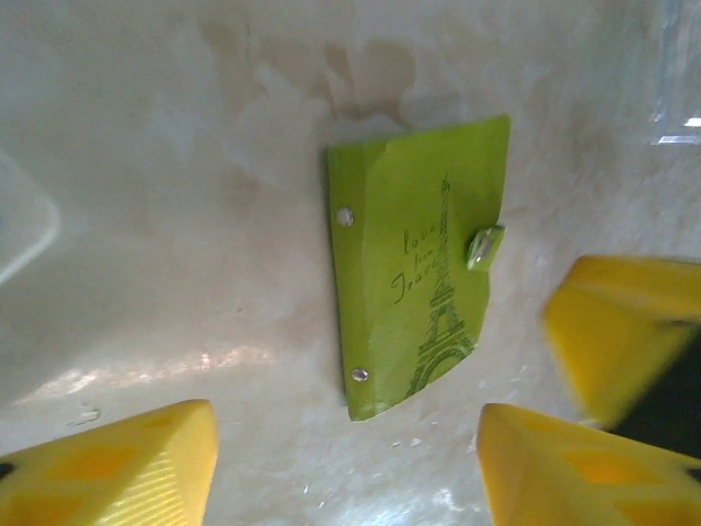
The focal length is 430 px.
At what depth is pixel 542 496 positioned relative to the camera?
6.5cm

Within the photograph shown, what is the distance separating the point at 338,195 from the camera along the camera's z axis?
0.133 meters

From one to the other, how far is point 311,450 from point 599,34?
9.77 inches

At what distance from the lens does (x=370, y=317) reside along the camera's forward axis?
0.492ft

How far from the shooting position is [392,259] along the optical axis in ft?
0.483

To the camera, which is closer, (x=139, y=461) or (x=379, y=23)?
(x=139, y=461)

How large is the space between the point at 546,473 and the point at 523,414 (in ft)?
0.065

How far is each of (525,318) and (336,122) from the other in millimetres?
180

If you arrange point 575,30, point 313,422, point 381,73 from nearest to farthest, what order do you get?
point 381,73 < point 313,422 < point 575,30

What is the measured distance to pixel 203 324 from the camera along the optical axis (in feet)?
0.408

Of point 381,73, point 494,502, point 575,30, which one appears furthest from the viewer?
point 575,30

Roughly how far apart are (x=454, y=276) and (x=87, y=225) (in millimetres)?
129

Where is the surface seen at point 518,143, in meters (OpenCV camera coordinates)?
(0.082, -0.058, 0.201)

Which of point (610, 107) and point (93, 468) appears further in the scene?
point (610, 107)

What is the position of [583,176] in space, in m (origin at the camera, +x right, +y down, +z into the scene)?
(0.142, -0.053, 0.253)

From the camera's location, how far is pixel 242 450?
0.479 feet

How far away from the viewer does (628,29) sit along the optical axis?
24.0 cm

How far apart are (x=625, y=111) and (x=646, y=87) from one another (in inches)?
1.15

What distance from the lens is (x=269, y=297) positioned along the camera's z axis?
0.136 metres

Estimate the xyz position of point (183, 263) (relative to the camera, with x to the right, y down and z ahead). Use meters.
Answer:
(-0.043, -0.001, 0.116)

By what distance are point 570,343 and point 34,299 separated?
0.448 ft

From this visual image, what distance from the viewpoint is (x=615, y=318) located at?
110 millimetres

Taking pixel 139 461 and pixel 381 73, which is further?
pixel 381 73
